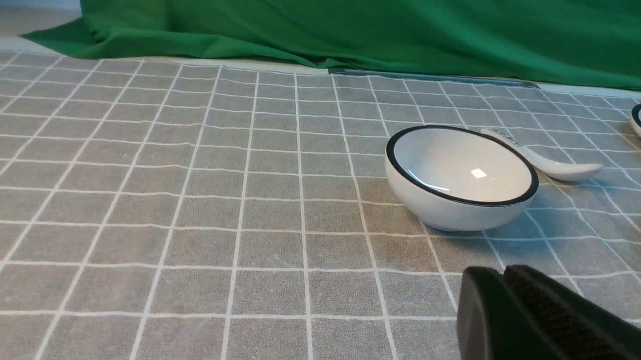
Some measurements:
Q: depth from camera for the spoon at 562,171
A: 16.7 inches
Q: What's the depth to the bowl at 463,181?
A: 14.6 inches
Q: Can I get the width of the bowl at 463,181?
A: 4.3 inches
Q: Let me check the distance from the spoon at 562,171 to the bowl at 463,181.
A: 4.7 inches
